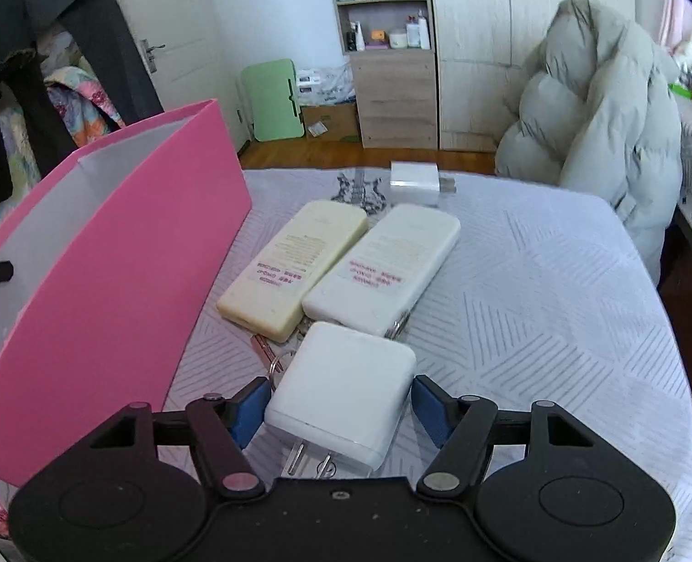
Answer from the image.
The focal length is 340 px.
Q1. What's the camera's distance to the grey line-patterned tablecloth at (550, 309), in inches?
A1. ~7.3 in

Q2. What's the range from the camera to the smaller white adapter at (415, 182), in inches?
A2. ~10.1 in

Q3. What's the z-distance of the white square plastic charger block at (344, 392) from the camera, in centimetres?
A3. ~12.2 cm

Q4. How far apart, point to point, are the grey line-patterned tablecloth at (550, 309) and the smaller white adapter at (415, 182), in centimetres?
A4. ~13.9 cm

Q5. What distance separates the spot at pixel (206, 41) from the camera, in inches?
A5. ~63.2 in

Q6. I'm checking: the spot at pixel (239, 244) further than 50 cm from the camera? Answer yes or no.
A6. No

